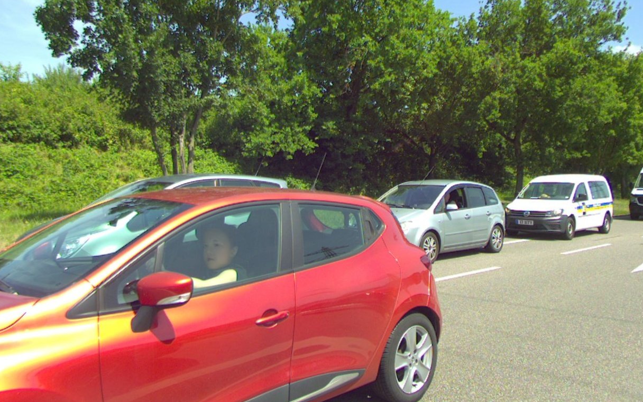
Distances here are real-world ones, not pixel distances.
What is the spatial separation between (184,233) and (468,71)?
2468 centimetres

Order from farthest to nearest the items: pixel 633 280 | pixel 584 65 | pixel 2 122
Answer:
pixel 584 65, pixel 2 122, pixel 633 280

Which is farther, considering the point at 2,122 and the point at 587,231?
the point at 2,122

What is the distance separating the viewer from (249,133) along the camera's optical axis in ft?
82.3

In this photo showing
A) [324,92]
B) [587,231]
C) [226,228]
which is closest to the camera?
[226,228]

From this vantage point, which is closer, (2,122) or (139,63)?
(139,63)

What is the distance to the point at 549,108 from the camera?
2653cm

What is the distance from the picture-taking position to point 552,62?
23548 mm

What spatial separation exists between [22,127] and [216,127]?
972 centimetres

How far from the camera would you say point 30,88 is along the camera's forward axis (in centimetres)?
2298

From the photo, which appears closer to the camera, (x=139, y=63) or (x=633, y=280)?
(x=633, y=280)

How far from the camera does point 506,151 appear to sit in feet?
146

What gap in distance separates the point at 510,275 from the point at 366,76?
2064cm

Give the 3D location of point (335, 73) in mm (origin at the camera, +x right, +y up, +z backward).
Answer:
(635, 5978, -25553)

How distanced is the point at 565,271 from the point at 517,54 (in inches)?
641

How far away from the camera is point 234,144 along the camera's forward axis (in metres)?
28.1

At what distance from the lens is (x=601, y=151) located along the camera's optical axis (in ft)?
110

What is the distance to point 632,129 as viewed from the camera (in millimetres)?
32271

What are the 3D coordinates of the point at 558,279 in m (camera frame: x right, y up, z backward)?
(3.65, -1.16, -8.57)

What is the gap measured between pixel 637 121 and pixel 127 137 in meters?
27.7

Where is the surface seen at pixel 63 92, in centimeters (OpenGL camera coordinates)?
(-1149, 464, -2228)

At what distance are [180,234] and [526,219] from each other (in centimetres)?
1304

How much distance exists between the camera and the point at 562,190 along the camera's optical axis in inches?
736
